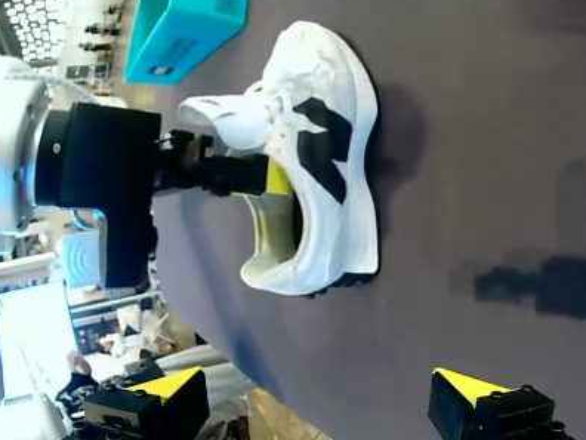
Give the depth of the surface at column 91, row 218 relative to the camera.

~289.6 centimeters

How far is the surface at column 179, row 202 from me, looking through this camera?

~73.0 centimeters

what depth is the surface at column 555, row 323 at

~16.4 centimeters

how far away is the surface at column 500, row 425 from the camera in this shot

~5.2 centimeters

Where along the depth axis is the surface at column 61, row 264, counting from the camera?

~259.1 centimeters

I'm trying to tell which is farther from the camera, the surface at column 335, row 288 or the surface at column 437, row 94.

the surface at column 335, row 288

